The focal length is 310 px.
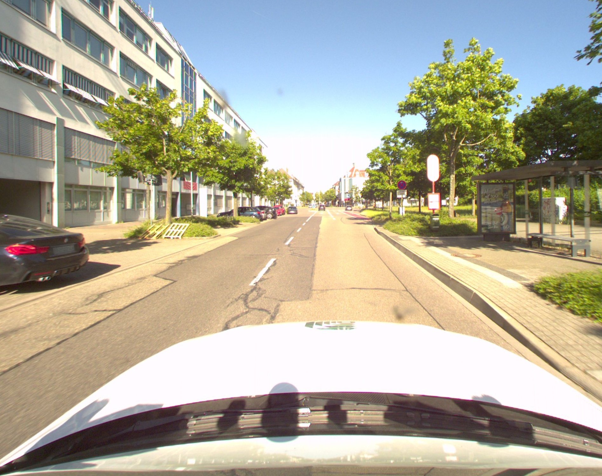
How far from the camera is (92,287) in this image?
6.53m

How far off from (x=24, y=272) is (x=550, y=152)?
3626cm

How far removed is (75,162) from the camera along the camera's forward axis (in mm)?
20958

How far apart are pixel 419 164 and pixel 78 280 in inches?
1146

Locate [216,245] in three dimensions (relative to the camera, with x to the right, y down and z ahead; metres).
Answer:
(-3.19, 0.26, 12.31)

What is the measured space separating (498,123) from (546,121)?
592 inches

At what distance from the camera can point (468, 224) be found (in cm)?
1379

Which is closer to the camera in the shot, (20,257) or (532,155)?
(20,257)

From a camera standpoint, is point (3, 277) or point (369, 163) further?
point (369, 163)

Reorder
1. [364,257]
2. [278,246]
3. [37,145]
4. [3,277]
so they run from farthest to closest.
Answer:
[37,145] > [278,246] > [364,257] > [3,277]

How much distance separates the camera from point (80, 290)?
633 centimetres

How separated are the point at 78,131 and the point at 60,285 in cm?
1895

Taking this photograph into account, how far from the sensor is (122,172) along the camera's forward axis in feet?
71.0

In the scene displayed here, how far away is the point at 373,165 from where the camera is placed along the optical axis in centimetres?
2768

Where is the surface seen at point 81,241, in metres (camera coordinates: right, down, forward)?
(-4.51, 0.04, 6.86)

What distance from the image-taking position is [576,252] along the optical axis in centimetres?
735

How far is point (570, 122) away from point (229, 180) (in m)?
25.2

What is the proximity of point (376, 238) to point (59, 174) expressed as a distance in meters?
19.3

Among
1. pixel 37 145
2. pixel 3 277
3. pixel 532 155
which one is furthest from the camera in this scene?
pixel 532 155

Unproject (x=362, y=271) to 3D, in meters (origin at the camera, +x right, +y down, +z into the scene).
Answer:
(1.42, 0.73, 7.00)

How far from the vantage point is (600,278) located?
382cm

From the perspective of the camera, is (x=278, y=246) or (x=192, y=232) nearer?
(x=278, y=246)

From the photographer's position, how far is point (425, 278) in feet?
21.2
